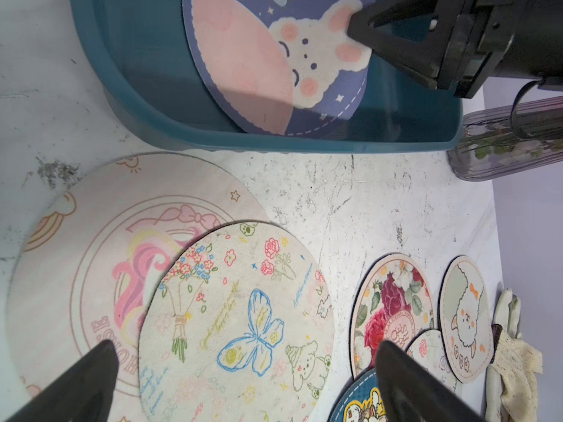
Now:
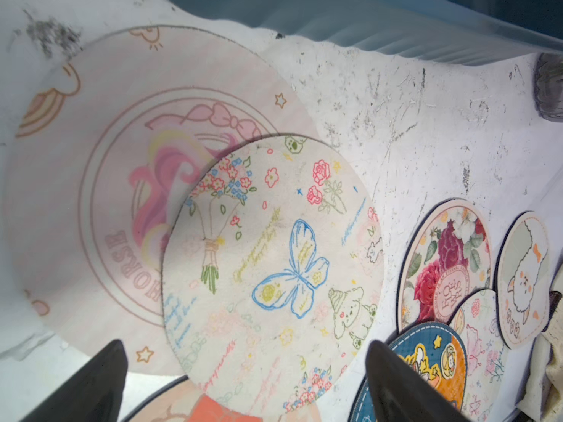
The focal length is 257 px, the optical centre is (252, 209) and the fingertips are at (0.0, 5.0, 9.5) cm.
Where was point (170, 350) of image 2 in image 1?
[145, 418]
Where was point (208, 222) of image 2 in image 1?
[177, 300]
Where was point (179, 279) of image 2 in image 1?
[153, 353]
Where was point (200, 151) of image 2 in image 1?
[171, 243]
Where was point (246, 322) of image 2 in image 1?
[212, 384]
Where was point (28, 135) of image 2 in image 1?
[33, 249]
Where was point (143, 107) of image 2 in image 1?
[125, 216]
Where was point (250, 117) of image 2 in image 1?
[211, 212]
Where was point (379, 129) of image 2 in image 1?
[319, 205]
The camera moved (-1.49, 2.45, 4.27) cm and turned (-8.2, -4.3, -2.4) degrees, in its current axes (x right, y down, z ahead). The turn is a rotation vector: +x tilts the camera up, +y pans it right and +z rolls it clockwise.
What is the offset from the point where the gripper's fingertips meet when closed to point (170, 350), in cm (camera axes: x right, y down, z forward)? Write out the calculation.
Same point in image 1: (145, 418)
Lens distortion: small
Corrected for the turn = (145, 418) rotated by (8.2, 4.3, 2.4) degrees = (169, 355)
Parallax in y = 355 - 350 = 5 px, too small to triangulate
Depth by eye ≈ 14.4 cm
Right of the camera ≈ -4.6 cm
Down from the camera ≈ 7.4 cm
From the fingertips = (right, down, depth) - fingertips = (-4.6, 7.4, 14.4) - (0.0, 5.0, 9.5) = (-4.6, 2.4, 4.9) cm
Is that point where the fingertips would close? no
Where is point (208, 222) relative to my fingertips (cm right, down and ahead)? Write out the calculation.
Same point in image 1: (177, 300)
Lens distortion: small, but non-square pixels can throw off triangulation
Depth by eye ≈ 14.8 cm
Right of the camera = (x - centre x) × depth / focal length = (208 - 252) × 14.8 / 257 = -2.5 cm
Down from the camera = (y - centre y) × depth / focal length = (222 - 209) × 14.8 / 257 = 0.7 cm
From the fingertips = (right, down, depth) - fingertips = (-2.5, 0.7, 14.8) - (0.0, 5.0, 9.5) = (-2.5, -4.3, 5.3) cm
Is that point where the fingertips would close? no
